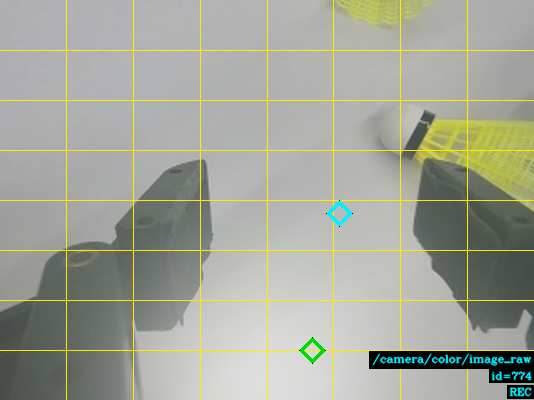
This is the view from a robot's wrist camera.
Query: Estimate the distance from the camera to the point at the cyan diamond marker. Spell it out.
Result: one hundred ninety-one millimetres
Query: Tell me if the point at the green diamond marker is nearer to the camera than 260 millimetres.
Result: yes
